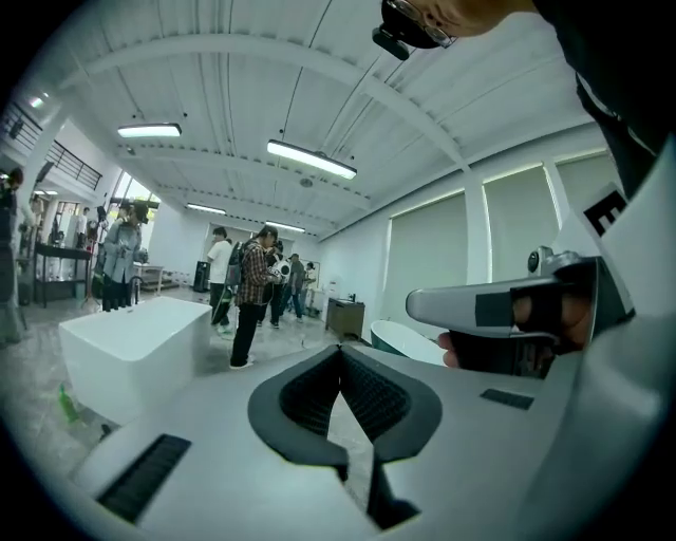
What's the depth of the point at [351, 201] in this frame? No need to be exact. 3.0 m.
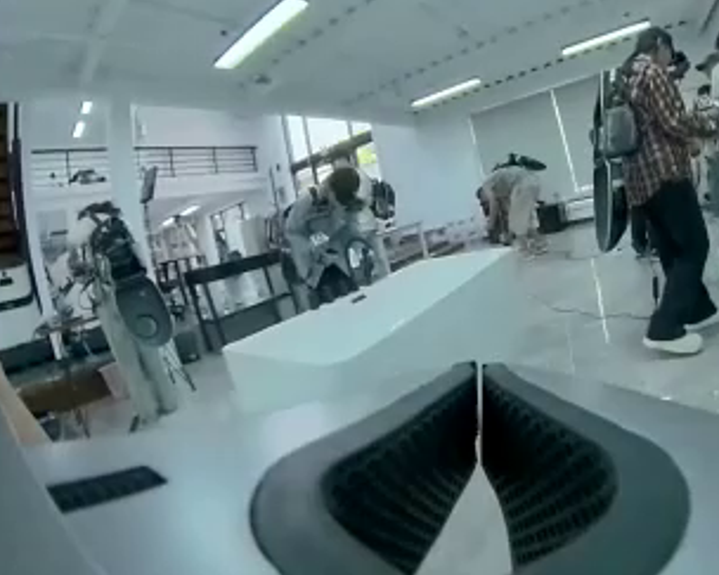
What's the depth of the point at [412, 370] in this frame? No need to be exact. 1.3 m.
